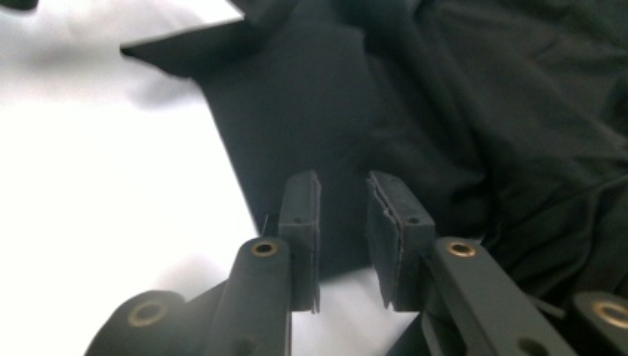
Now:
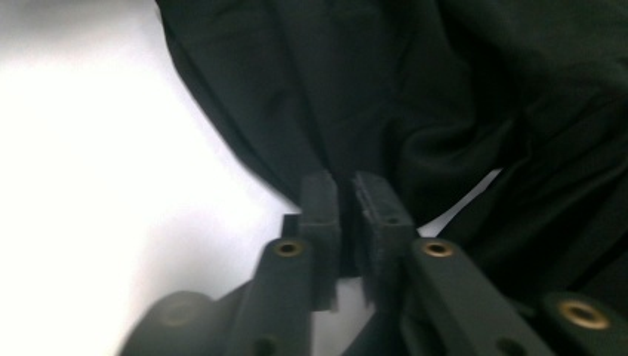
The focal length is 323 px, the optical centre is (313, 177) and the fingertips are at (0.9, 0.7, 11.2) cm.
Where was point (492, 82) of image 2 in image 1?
[469, 163]
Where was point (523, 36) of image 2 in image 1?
[496, 124]
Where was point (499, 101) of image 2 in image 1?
[476, 182]
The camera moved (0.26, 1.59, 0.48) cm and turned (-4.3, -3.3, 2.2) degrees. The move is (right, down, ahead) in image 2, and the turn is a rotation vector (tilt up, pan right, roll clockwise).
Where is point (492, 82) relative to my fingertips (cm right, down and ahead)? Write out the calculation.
Same point in image 1: (469, 163)
Lens distortion: small
With the camera's turn undone = (469, 163) rotated by (4.3, 3.3, -2.2) degrees = (493, 131)
Shift in y = 131 − 82 = 49 px
Pixels from centre = 131 − 177 = -46 px
Depth = (focal length × move down − pixels from centre × move ahead) ÷ shift = (323 × 1.59 − (-46) × 0.48) ÷ 49 = (513.57 − (-22.08)) ÷ 49 = 535.65 ÷ 49 = 10.9 cm
Right of the camera = (x − centre x) × depth ÷ focal length = (492 − 313) × 10.9 ÷ 323 = 6.0 cm
Down from the camera = (y − centre y) × depth ÷ focal length = (82 − 177) × 10.9 ÷ 323 = -3.2 cm
Offset = (right, down, depth) − fingertips = (6.0, -3.2, 10.9) − (0.9, 0.7, 11.2) = (5.1, -3.9, -0.3) cm
Between the fingers? no
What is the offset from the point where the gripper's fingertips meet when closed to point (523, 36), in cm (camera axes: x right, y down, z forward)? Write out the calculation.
Same point in image 1: (496, 124)
Lens distortion: small
With the camera's turn undone = (496, 124) rotated by (4.3, 3.3, -2.2) degrees = (522, 89)
Shift in y = 89 − 36 = 53 px
Pixels from centre = 89 − 177 = -88 px
Depth = (focal length × move down − pixels from centre × move ahead) ÷ shift = (323 × 1.59 − (-88) × 0.48) ÷ 53 = (513.57 − (-42.24)) ÷ 53 = 555.81 ÷ 53 = 10.5 cm
Right of the camera = (x − centre x) × depth ÷ focal length = (523 − 313) × 10.5 ÷ 323 = 6.8 cm
Down from the camera = (y − centre y) × depth ÷ focal length = (36 − 177) × 10.5 ÷ 323 = -4.6 cm
Offset = (right, down, depth) − fingertips = (6.8, -4.6, 10.5) − (0.9, 0.7, 11.2) = (5.9, -5.3, -0.7) cm
Between the fingers? no
